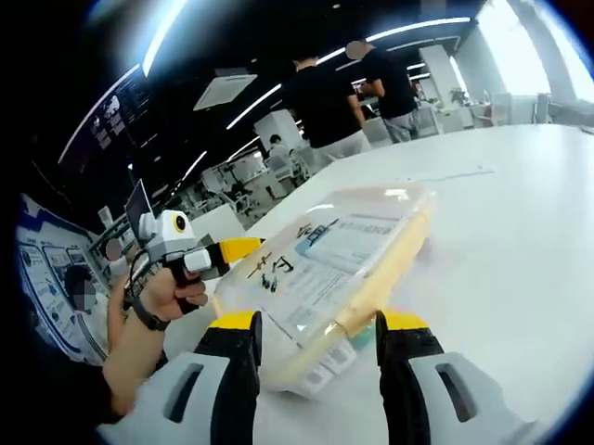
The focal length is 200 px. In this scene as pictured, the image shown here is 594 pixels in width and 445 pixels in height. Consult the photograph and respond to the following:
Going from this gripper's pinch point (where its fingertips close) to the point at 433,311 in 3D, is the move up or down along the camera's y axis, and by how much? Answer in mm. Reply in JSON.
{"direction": "down", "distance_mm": 29}

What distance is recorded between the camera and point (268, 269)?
18.9cm

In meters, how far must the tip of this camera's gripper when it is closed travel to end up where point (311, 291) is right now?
0.020

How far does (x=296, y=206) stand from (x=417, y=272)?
0.497 m

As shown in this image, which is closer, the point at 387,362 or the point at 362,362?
the point at 387,362

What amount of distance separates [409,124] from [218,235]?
2108 millimetres

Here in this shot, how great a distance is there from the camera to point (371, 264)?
0.135 m

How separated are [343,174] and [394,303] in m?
0.637

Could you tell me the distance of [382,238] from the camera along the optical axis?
0.151 m

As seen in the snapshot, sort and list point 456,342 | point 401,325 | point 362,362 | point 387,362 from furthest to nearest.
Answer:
point 362,362, point 456,342, point 401,325, point 387,362

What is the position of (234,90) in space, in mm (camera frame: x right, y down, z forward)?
(-1351, -2265, 2502)

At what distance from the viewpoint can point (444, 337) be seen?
0.408ft

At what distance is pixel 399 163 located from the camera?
60.0cm

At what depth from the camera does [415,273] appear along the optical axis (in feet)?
0.678

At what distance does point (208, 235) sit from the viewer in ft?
5.767

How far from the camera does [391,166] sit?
606mm

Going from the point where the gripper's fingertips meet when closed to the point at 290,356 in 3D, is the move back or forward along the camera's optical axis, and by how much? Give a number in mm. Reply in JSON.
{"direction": "back", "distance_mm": 27}

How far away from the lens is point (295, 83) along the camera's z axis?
1085 mm

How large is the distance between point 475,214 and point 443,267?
0.124 meters

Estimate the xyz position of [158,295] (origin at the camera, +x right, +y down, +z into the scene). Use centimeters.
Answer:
(-21.0, 9.3, 18.8)

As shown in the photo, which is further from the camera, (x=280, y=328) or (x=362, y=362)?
(x=362, y=362)

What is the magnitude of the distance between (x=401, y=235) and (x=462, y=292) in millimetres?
102

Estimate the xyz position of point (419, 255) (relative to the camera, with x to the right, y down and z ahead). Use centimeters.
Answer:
(13.6, 3.9, 22.8)

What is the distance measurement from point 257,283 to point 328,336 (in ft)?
0.327

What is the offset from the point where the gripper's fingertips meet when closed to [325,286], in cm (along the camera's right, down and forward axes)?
(-0.4, -1.2, 1.0)

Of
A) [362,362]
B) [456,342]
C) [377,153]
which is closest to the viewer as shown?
[456,342]
